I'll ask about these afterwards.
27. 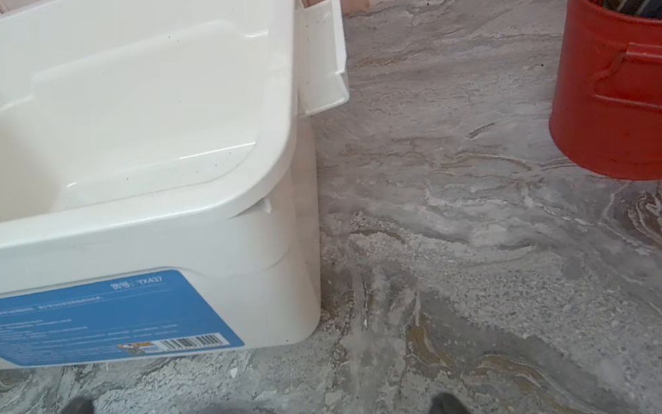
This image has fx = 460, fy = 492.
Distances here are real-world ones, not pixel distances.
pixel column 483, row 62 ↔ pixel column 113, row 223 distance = 37 cm.
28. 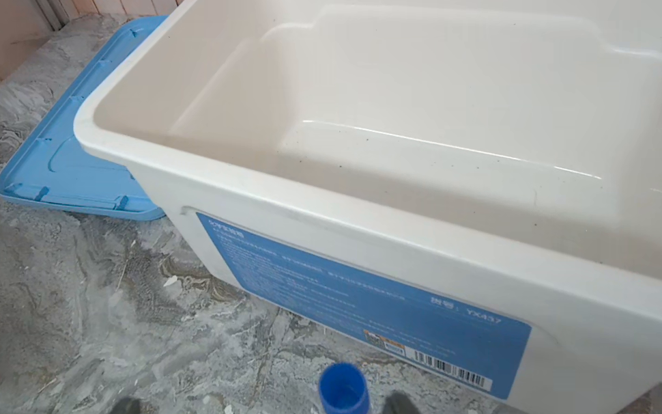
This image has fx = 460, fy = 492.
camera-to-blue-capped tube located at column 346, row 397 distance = 16 cm.
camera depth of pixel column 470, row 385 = 29 cm.
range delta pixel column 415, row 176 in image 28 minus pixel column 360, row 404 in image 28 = 26 cm.
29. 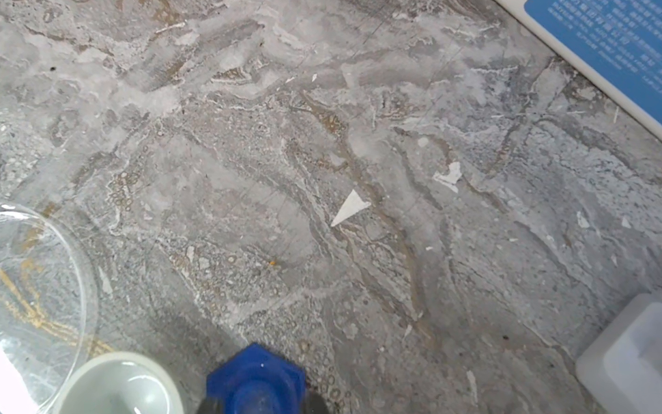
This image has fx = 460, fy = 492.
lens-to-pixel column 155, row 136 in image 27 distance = 41 cm.
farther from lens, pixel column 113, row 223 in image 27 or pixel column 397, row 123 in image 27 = Pixel column 397, row 123 in image 27.
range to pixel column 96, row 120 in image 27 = 40 cm.
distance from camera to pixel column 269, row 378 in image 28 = 33 cm.
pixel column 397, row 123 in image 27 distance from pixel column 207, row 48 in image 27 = 17 cm.
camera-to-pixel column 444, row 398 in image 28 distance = 31 cm.
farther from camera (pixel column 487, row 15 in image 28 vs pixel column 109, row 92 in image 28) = Pixel column 487, row 15 in image 28.
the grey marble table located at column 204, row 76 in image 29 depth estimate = 21 cm.
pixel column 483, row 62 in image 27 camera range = 43 cm.
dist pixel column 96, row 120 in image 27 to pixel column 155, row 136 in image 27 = 6 cm.
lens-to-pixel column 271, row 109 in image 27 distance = 18 cm.
